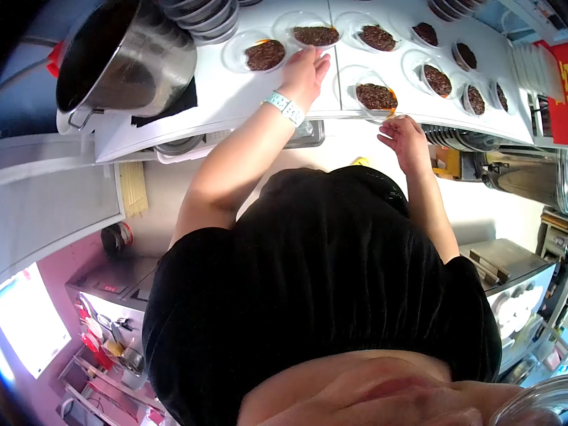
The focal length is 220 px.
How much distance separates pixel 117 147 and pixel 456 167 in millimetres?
1465

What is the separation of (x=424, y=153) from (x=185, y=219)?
39.1 centimetres

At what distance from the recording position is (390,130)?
0.37 metres

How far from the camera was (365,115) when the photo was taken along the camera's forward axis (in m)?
0.38

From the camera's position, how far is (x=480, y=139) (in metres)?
0.50

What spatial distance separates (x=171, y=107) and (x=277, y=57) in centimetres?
25.6

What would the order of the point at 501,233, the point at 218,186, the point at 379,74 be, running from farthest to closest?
the point at 501,233 → the point at 379,74 → the point at 218,186

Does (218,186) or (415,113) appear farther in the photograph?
(415,113)

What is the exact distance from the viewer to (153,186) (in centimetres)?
147.5

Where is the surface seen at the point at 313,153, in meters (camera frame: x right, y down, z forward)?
(0.192, -0.397, 1.411)

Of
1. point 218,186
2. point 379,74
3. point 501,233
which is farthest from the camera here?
point 501,233

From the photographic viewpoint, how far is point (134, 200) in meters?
1.29

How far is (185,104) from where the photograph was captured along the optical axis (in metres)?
0.41

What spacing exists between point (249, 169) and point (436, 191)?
0.32 metres

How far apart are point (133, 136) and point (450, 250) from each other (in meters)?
0.76

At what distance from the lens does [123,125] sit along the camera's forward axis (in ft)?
1.41

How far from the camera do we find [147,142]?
0.45 m

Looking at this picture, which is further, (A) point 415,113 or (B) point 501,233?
(B) point 501,233

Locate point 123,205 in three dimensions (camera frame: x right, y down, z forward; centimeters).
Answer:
(-109.8, -5.2, 119.4)

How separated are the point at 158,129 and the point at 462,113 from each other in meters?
0.72

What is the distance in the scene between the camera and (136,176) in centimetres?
130.6

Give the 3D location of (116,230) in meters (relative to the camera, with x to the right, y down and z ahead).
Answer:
(-1.423, 0.140, 1.434)
